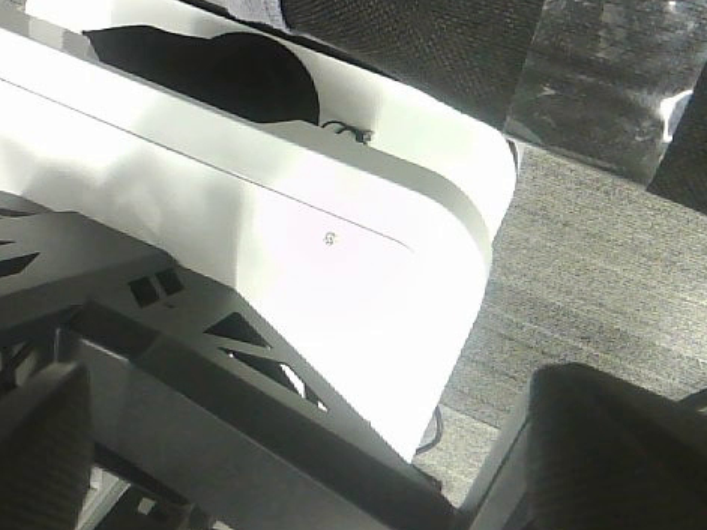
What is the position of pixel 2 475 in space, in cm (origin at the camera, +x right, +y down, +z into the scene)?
(-4.1, 2.4, 8.7)

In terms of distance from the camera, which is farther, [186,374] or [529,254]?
[529,254]

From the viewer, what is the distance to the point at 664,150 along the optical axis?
0.715ft

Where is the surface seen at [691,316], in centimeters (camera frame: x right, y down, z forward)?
(42.3, 6.3, 98.4)

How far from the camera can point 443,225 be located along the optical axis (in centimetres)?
44.1

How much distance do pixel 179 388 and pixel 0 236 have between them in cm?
14.0

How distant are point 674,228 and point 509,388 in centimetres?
33.4

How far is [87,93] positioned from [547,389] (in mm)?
419

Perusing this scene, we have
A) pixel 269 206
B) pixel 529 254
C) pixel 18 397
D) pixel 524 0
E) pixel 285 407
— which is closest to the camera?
pixel 18 397

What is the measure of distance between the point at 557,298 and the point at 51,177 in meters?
0.721

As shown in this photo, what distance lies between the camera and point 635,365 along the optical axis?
41.09 inches

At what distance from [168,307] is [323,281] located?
0.101 m

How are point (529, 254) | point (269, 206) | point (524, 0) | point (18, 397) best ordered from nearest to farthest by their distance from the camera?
point (18, 397) < point (524, 0) < point (269, 206) < point (529, 254)

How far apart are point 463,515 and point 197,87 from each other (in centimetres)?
31.6

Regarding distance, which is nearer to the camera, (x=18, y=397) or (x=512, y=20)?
(x=18, y=397)

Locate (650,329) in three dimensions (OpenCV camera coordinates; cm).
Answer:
(38.4, 8.2, 101.1)

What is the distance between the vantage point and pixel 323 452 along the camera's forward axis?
326 mm

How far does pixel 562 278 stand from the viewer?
1.011 m

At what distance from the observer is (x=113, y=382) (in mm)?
361

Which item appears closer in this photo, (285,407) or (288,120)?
(285,407)

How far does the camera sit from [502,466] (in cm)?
24.6

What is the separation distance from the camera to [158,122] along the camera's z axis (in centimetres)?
45.9

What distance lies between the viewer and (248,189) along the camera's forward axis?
1.498 ft
